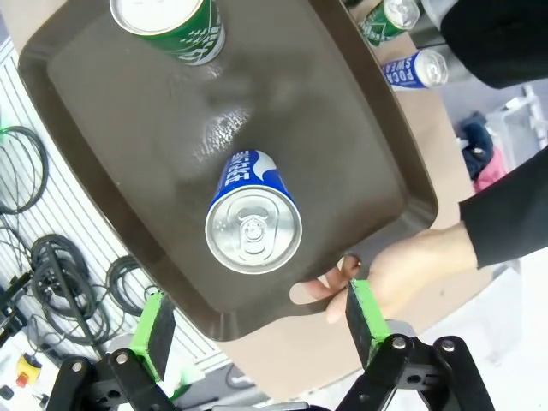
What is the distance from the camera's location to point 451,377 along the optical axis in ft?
0.261

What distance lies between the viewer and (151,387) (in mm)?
85

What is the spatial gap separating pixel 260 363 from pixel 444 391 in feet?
1.940

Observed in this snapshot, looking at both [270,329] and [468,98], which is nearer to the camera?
[270,329]

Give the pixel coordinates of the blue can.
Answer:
(250, 224)

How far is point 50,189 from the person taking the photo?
602 mm

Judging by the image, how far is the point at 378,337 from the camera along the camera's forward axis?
106 mm

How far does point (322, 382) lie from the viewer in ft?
2.094

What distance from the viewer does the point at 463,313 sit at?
1608 millimetres

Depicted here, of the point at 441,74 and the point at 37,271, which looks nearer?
the point at 441,74

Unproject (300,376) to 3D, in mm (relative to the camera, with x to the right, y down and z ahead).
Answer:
(59, 364, 627)

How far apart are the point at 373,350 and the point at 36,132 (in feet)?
2.562

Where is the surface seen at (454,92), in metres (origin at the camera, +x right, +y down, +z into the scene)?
(0.871, -0.581, 1.251)

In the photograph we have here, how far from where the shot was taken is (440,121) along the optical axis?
18.84 inches

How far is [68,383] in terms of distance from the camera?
0.261 ft

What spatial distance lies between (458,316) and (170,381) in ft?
5.579

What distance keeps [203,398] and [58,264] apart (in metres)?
1.583

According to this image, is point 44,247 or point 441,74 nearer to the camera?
point 441,74
